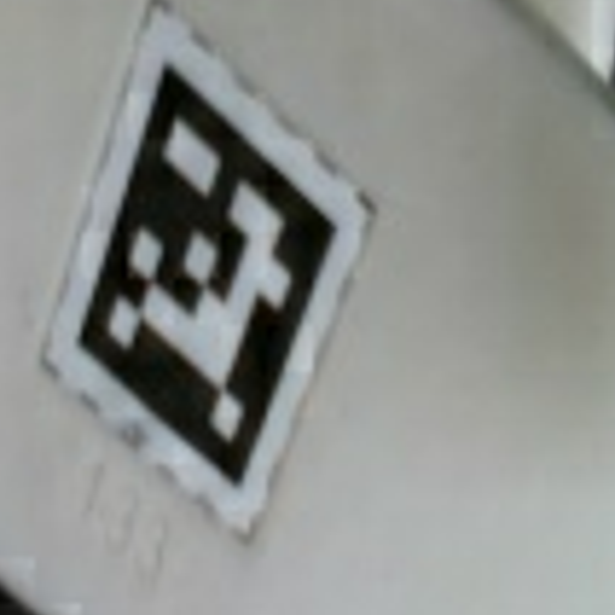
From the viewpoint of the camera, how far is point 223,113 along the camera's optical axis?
3.50 inches

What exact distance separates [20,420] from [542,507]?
0.184 feet

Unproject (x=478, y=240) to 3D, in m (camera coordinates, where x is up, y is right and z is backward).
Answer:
(0.004, 0.017, -0.094)

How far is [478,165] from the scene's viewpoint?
0.093 metres

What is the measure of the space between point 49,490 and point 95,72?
0.087ft

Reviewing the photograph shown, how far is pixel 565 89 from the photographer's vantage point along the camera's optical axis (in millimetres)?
92

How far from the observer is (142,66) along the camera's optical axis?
8.7 centimetres

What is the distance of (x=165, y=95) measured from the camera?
8.8 cm

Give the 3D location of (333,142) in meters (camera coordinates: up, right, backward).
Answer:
(0.009, 0.003, -0.091)

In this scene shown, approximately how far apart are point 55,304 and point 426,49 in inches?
1.56

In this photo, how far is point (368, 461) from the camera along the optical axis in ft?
0.325

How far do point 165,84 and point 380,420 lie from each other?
30 millimetres

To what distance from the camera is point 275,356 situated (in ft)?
0.313

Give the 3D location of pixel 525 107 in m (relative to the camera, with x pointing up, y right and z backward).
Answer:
(0.011, 0.021, -0.092)

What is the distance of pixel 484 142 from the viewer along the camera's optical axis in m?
0.092

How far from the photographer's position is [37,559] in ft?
0.320

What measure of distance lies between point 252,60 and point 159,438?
25 millimetres
